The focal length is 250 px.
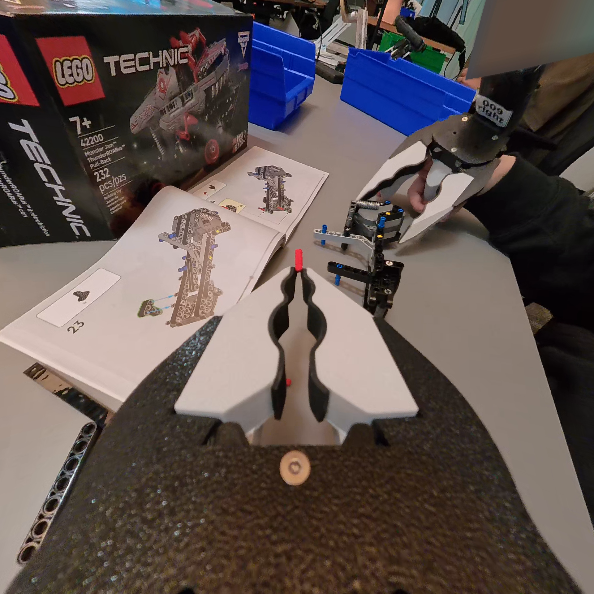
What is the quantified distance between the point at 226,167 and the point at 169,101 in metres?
0.120

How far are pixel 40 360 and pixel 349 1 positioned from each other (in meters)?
1.266

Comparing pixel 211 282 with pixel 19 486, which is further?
pixel 211 282

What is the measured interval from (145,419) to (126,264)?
192 millimetres

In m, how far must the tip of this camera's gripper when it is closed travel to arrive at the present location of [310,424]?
0.103

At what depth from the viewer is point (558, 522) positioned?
16.5 centimetres

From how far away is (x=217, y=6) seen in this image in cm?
26.2

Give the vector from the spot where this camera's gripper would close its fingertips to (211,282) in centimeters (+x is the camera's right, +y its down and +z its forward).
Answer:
(-7.3, 0.2, 6.0)

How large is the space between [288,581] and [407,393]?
48 mm

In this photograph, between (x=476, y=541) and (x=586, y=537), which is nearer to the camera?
(x=476, y=541)

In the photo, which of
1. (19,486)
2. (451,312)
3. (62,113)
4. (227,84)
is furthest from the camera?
(227,84)

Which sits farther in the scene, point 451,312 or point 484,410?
point 451,312

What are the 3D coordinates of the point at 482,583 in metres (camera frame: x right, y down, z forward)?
(0.028, 0.043, 0.037)

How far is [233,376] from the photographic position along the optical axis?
0.240 ft

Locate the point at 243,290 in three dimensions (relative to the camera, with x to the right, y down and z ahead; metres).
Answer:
(-0.046, -0.005, 0.213)

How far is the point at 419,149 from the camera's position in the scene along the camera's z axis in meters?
0.293

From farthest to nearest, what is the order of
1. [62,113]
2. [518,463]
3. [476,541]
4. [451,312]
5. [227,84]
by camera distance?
1. [227,84]
2. [451,312]
3. [518,463]
4. [62,113]
5. [476,541]

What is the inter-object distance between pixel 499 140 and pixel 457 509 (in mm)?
363

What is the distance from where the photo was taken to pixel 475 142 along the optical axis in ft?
0.907

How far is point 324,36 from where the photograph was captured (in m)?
0.941

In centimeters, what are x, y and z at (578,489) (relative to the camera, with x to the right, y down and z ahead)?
(20.5, 14.0, 18.1)

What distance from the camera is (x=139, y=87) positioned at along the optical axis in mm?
191

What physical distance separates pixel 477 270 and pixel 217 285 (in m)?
0.323

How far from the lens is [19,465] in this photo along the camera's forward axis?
12.9cm

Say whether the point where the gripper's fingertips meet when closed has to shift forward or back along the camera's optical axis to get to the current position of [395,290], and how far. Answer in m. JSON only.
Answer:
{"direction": "forward", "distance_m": 0.044}

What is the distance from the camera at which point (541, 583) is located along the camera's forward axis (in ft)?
0.128

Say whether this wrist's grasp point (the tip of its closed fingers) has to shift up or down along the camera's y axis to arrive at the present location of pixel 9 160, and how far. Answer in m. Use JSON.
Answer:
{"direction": "up", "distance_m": 0.074}
